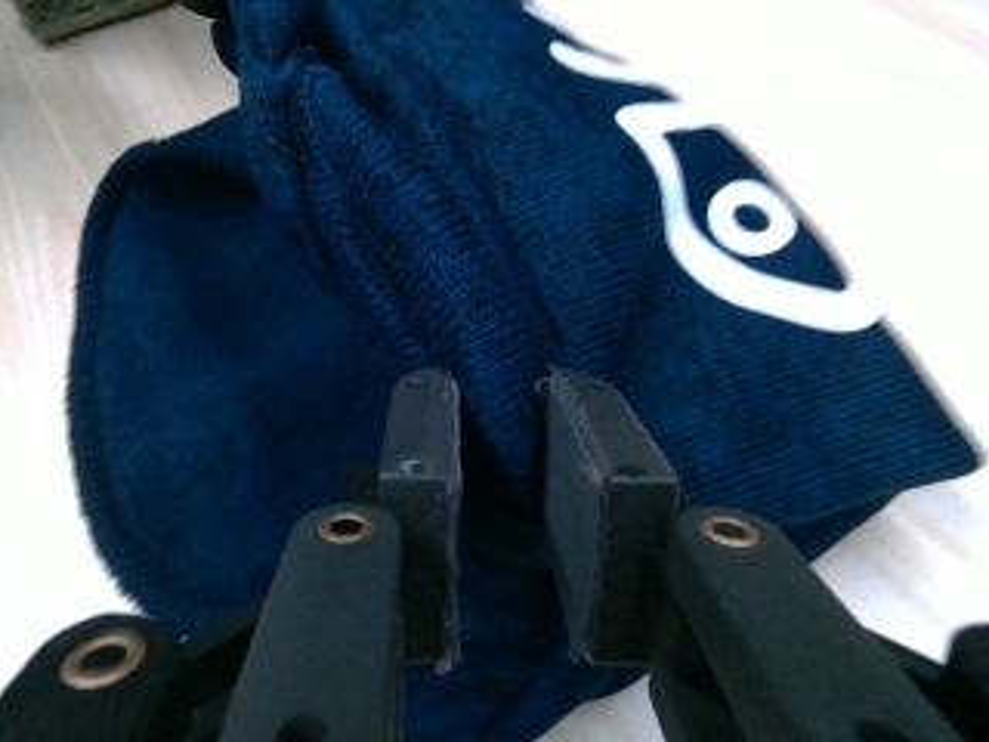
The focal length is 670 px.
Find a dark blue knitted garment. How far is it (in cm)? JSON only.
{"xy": [458, 205], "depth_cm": 11.1}
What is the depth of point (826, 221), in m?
0.22
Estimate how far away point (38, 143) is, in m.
0.26
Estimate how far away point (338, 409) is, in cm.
17.3
